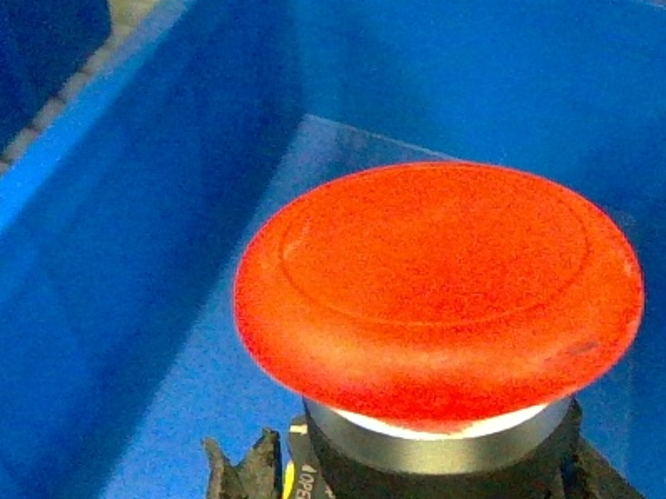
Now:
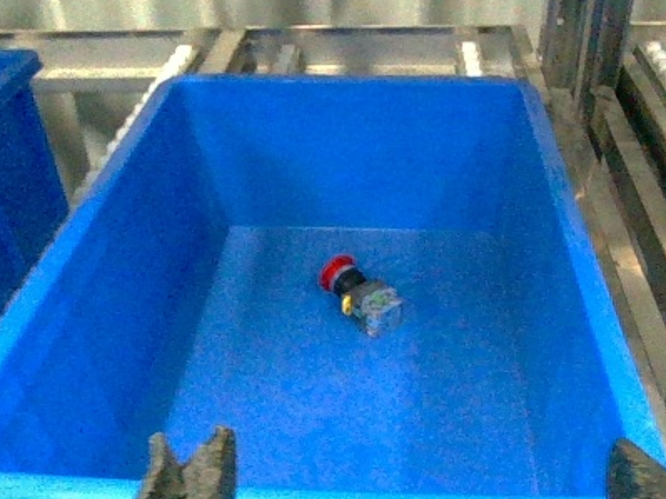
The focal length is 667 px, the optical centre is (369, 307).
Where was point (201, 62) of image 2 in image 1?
out of view
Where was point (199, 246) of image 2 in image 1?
[259, 136]
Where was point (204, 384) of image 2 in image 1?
[220, 343]
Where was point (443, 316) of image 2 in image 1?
hidden
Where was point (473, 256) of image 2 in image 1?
hidden
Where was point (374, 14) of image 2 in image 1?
out of view
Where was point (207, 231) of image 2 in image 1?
[275, 116]
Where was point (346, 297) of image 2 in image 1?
hidden
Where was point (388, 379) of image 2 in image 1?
hidden
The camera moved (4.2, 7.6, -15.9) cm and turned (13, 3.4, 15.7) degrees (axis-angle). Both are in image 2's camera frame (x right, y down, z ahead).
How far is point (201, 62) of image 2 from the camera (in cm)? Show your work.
Same point in image 1: out of view, so can't triangulate
Depth by eye ~ 105.4 cm
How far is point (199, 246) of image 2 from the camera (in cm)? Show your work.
Same point in image 1: (259, 136)
Lens distortion: small
Without the rotation = (259, 136) rotated by (-13, -3.4, -15.7) degrees = (200, 329)
Disparity in y = 329 - 246 = 83 px
Pixels from centre = 329 - 307 = 22 px
Depth = (focal length * move down - pixels from centre * move ahead) / disparity = (667 * 7.6 - 22 * (-15.9)) / 83 = (5069.2 - (-349.8)) / 83 = 5419 / 83 = 65.3 cm
